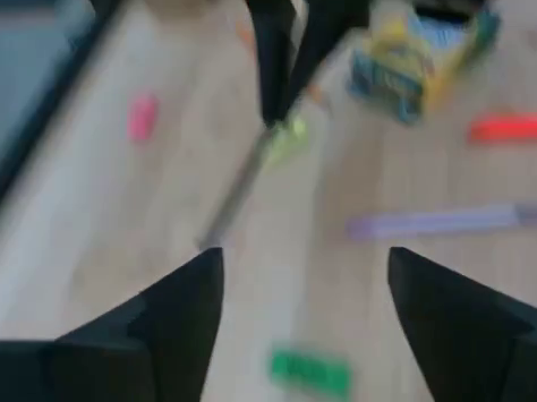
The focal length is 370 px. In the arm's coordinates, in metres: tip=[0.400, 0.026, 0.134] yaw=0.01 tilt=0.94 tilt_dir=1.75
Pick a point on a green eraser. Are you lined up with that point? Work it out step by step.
Green eraser: pixel (313, 371)
Spot straight below the gripper: (340, 353)
Error right in the image ≈ -0.017 m
Error up in the image ≈ -0.011 m
Image right, in the arm's axes = (cos(yaw), sin(yaw)) = (cos(0.01), sin(0.01)) = (1.000, 0.010)
Image up, in the arm's axes = (-sin(yaw), cos(yaw)) = (-0.010, 1.000)
Move = error right · image right + error up · image up = -0.017 · (1.000, 0.010) + (-0.011) · (-0.010, 1.000) = (-0.017, -0.011) m
Target = tip + move = (0.400, 0.026) + (-0.017, -0.011) = (0.383, 0.015) m
Distance to move = √((-0.017)² + (-0.011)²) = 0.02025 m
Lined up (within 0.02 m)? 0.02025 ≥ 0.02, so no
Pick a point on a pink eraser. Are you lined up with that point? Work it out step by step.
Pink eraser: pixel (142, 114)
Spot straight below the gripper: (340, 353)
Error right in the image ≈ -0.174 m
Error up in the image ≈ 0.227 m
Image right, in the arm's axes = (cos(yaw), sin(yaw)) = (cos(0.01), sin(0.01)) = (1.000, 0.010)
Image up, in the arm's axes = (-sin(yaw), cos(yaw)) = (-0.010, 1.000)
Move = error right · image right + error up · image up = -0.174 · (1.000, 0.010) + 0.227 · (-0.010, 1.000) = (-0.176, 0.225) m
Target = tip + move = (0.400, 0.026) + (-0.176, 0.225) = (0.224, 0.251) m
Distance to move = √((-0.176)² + 0.225²) = 0.286 m
Lined up (within 0.02 m)? 0.286 ≥ 0.02, so no
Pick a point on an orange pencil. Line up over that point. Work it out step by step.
Orange pencil: pixel (496, 129)
Spot straight below the gripper: (340, 353)
Error right in the image ≈ 0.125 m
Error up in the image ≈ 0.143 m
Image right, in the arm's axes = (cos(yaw), sin(yaw)) = (cos(0.01), sin(0.01)) = (1.000, 0.010)
Image up, in the arm's axes = (-sin(yaw), cos(yaw)) = (-0.010, 1.000)
Move = error right · image right + error up · image up = 0.125 · (1.000, 0.010) + 0.143 · (-0.010, 1.000) = (0.124, 0.144) m
Target = tip + move = (0.400, 0.026) + (0.124, 0.144) = (0.524, 0.170) m
Distance to move = √(0.124² + 0.144²) = 0.190 m
Lined up before moving (within 0.02 m)? 0.190 ≥ 0.02, so no
